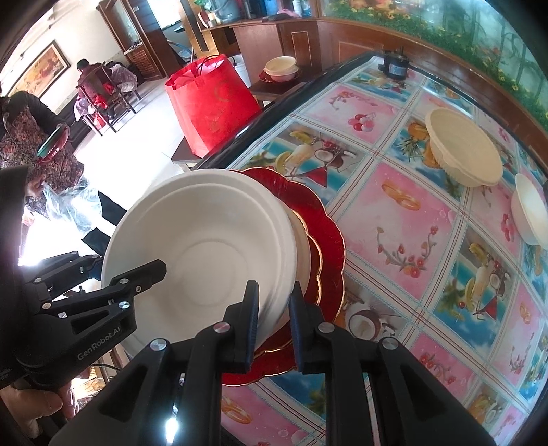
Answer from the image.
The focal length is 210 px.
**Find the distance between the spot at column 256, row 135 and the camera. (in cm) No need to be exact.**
approximately 29 cm

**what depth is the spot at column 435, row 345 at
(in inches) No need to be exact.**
approximately 6 in

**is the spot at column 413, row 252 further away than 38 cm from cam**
no

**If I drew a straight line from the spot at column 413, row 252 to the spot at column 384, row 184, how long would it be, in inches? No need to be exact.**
approximately 3 in

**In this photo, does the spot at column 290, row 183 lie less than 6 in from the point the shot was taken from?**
no

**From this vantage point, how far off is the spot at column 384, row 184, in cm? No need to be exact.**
approximately 22 cm

